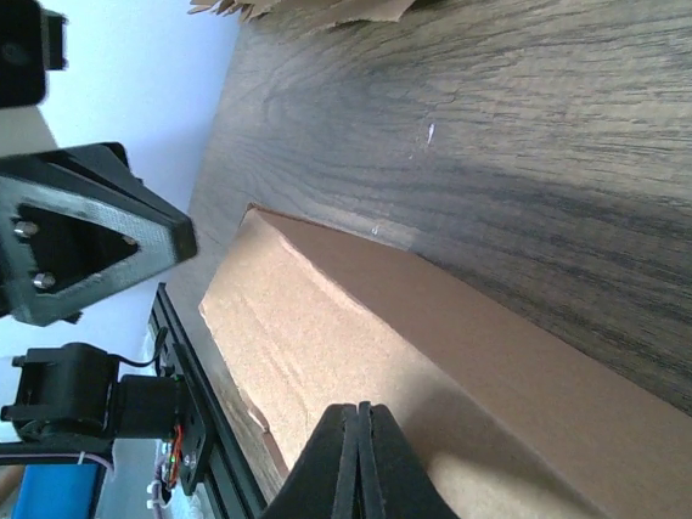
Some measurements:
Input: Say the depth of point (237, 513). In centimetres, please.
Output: 35.4 cm.
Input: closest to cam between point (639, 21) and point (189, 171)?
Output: Point (639, 21).
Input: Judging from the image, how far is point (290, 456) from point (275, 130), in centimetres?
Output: 38.2 cm.
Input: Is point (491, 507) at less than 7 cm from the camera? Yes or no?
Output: No.
